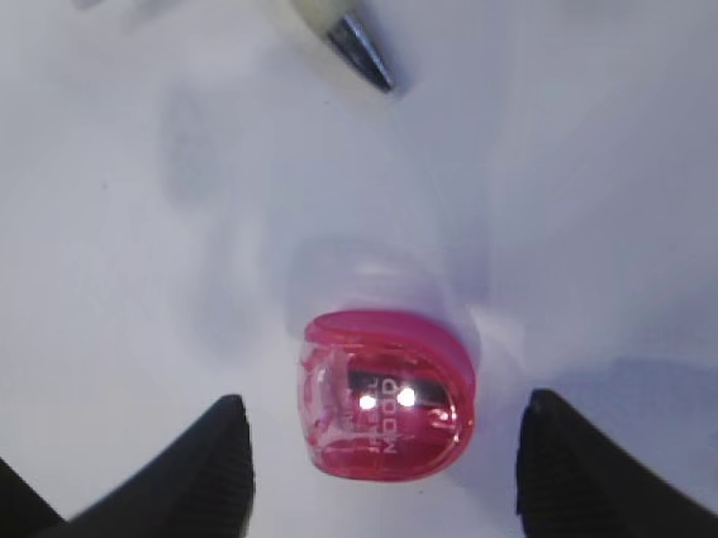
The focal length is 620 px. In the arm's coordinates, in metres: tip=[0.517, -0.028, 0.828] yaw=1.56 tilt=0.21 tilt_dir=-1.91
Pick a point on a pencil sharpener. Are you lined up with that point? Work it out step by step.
Pencil sharpener: pixel (386, 410)
Spot straight below the gripper: (392, 371)
Gap right in the picture ~ -0.001 m
Gap up in the picture ~ -0.009 m
Picture right, in the arm's axes = (cos(yaw), sin(yaw)) = (cos(1.56), sin(1.56)) = (0.011, 1.000)
Picture up, in the arm's axes = (-sin(yaw), cos(yaw)) = (-1.000, 0.011)
Move = gap right * picture right + gap up * picture up = -0.001 * (0.011, 1.000) + (-0.009) * (-1.000, 0.011) = (0.009, -0.001) m
Target = tip + move = (0.517, -0.028) + (0.009, -0.001) = (0.526, -0.029) m
Distance to move = sqrt(0.009**2 + (-0.001)**2) = 0.009 m
Lined up (within 0.02 m)? 0.009 < 0.02, so yes
